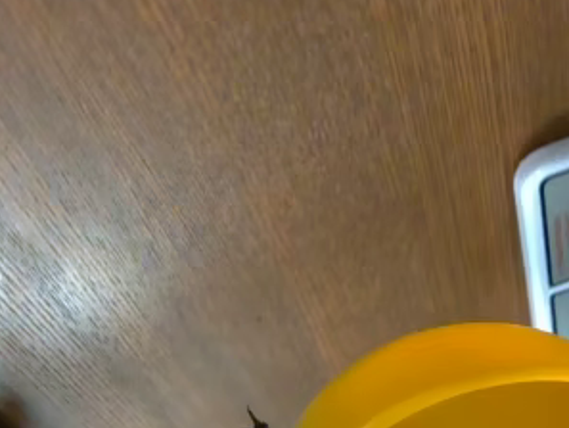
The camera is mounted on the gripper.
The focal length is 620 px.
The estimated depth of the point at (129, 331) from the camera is 11 inches.
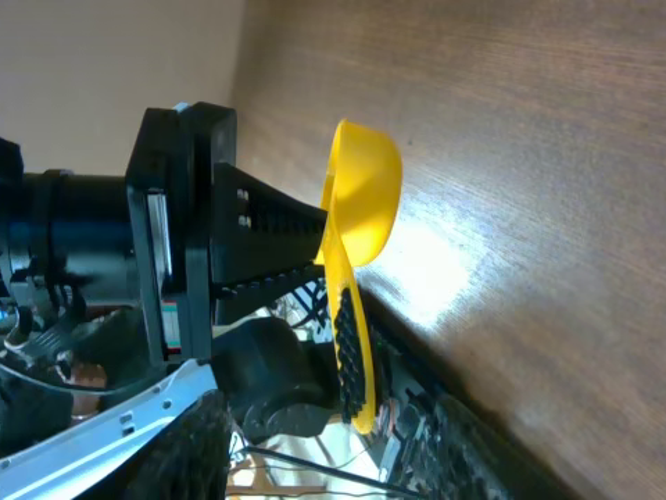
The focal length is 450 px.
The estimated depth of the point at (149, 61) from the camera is 29 inches.
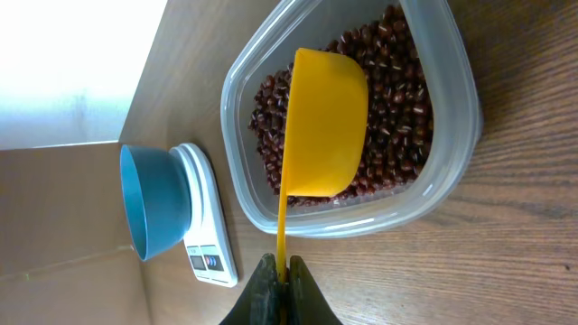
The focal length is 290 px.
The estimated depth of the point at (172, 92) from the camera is 22 inches.
